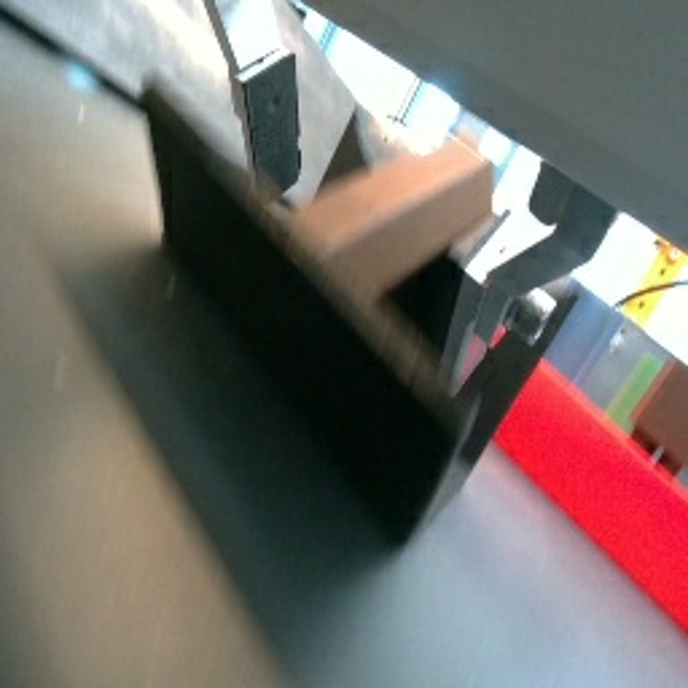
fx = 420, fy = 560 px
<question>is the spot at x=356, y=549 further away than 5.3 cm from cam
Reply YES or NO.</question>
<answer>YES.</answer>
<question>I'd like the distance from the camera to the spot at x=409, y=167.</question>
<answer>Approximately 15.1 cm.</answer>
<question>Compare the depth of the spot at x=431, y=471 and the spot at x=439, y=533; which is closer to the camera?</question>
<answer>The spot at x=431, y=471.</answer>
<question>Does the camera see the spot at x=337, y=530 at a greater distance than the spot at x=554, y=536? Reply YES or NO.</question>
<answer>NO.</answer>
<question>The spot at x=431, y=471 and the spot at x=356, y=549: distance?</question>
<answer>Approximately 2.4 cm.</answer>
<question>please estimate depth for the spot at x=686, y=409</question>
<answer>Approximately 26.1 cm.</answer>
